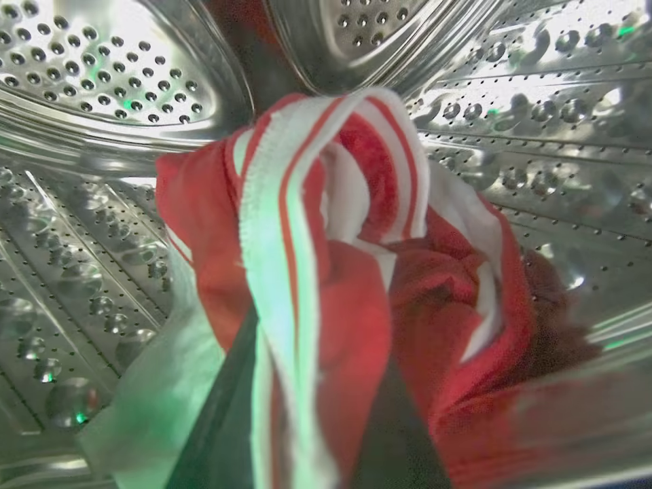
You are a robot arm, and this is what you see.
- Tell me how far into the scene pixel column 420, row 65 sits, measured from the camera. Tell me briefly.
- Somewhere near 30.3 cm.
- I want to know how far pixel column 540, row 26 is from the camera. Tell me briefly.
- I'd say 23.4 cm.
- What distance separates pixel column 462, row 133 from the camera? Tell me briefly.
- Roughly 26.3 cm from the viewpoint.
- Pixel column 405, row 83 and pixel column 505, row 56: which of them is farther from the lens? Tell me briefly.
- Pixel column 405, row 83 lies farther out.
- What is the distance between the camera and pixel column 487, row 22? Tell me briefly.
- I'd say 26.5 cm.
